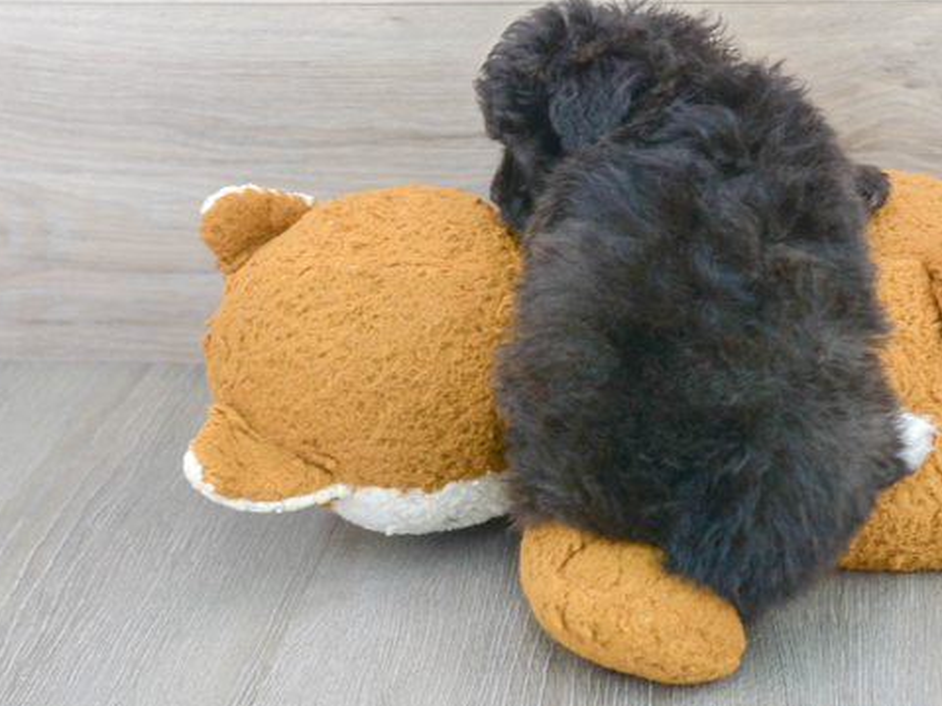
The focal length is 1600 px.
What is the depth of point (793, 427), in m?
0.644
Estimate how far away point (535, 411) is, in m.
0.667
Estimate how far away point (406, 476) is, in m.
0.726
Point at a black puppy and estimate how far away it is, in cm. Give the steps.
Pixel: (689, 301)
Edges: (588, 0), (771, 602)
Size in pixels = √((771 − 588)² + (602 − 0)²) = 629 px
Physical size ≈ 26.0 cm
Distance from the camera = focal length × physical size ÷ size in pixels = 1600 × 26.0 ÷ 629 = 66.1 cm
